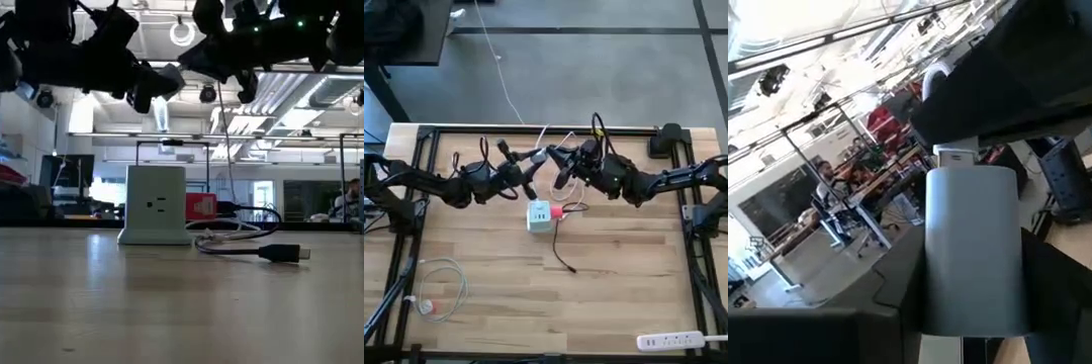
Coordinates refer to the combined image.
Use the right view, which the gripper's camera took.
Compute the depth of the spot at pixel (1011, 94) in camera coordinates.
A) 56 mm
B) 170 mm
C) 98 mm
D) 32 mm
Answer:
C)
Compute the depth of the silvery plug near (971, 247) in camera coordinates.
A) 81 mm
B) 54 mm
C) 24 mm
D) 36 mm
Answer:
A)
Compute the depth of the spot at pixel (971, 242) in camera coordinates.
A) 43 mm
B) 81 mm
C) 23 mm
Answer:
B)
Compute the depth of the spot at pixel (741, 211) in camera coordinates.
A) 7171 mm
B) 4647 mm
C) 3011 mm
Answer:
B)
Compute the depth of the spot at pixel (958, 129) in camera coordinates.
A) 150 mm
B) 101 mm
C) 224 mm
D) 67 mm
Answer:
B)
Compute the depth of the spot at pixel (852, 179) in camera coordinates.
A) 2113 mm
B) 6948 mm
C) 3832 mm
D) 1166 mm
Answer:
C)
